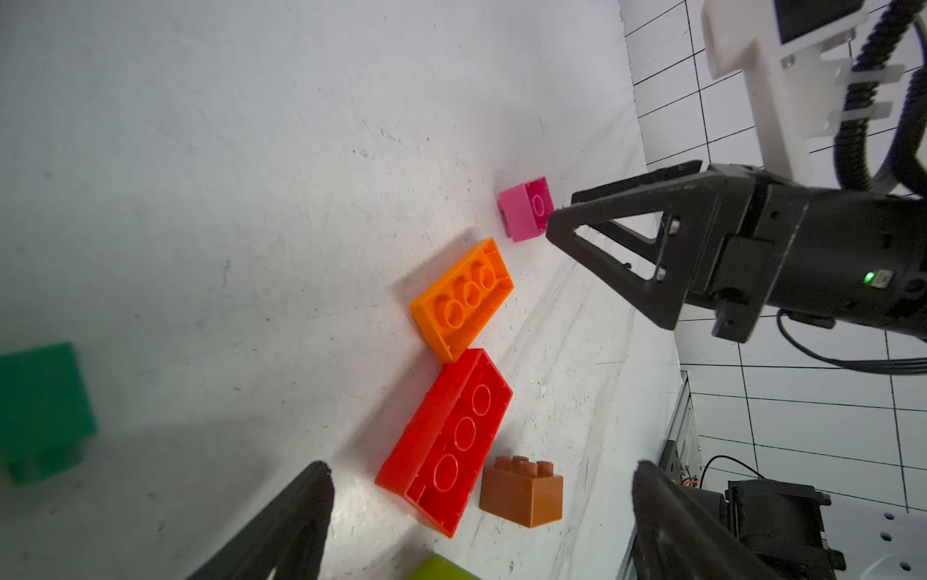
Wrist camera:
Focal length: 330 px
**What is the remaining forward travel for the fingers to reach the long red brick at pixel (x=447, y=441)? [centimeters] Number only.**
3.2

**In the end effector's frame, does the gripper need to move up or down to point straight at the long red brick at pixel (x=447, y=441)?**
down

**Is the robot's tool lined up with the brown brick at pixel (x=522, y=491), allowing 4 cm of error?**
no

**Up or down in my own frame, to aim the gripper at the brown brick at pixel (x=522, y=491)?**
down

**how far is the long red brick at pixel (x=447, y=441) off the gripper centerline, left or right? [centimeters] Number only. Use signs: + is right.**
-1.3

